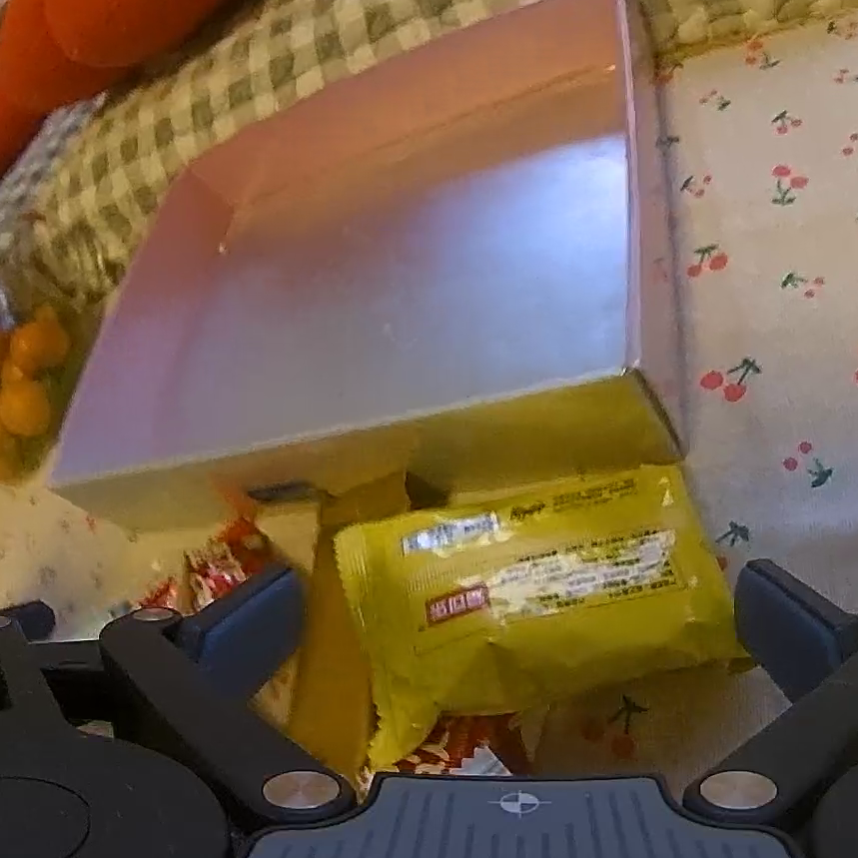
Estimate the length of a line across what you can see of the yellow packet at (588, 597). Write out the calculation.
Actual size: about 8.2 cm
Opposite edges: (364, 648), (719, 568)
Size in pixels = sqrt((719 - 364)^2 + (648 - 568)^2) = 364 px
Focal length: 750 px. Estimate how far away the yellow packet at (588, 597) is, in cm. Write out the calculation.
Distance = focal length * actual size / size in pixels = 750 * 8.2 / 364 = 16.9 cm
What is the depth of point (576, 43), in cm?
29.0
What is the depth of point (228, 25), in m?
0.39
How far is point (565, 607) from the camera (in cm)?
15.2
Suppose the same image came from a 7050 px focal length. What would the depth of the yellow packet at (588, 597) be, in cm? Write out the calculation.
Distance = focal length * actual size / size in pixels = 7050 * 8.2 / 364 = 158.8 cm
